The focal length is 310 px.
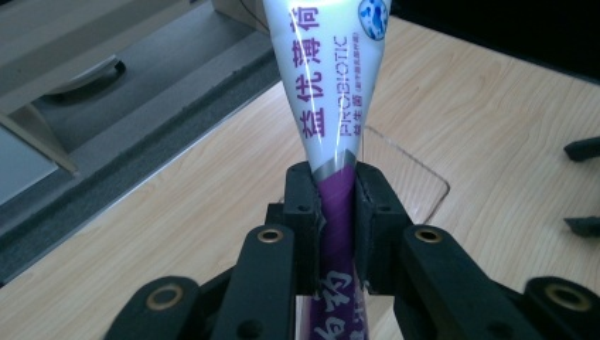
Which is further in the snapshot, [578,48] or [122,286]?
[578,48]

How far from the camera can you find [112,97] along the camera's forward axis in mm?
1562

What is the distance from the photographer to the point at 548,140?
368 mm

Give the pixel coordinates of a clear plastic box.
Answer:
(416, 187)

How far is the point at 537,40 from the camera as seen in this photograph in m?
1.07

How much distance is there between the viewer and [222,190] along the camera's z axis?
1.292ft

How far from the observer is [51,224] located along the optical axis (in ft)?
3.82

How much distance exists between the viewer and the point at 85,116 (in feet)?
4.92

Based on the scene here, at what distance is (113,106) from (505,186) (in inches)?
66.16

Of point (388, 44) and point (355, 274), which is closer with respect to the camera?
point (355, 274)

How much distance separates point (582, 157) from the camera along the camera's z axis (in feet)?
1.11

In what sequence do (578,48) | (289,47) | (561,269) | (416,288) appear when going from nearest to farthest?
1. (416,288)
2. (289,47)
3. (561,269)
4. (578,48)

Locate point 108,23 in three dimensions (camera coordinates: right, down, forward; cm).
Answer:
(-70.3, -53.7, 111.5)

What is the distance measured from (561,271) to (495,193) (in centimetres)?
9.1

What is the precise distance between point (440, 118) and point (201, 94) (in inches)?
50.65

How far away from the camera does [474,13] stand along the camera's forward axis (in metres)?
1.18

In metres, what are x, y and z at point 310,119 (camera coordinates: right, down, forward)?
(0.003, -0.015, 0.092)

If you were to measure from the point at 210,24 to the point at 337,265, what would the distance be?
2.04 m
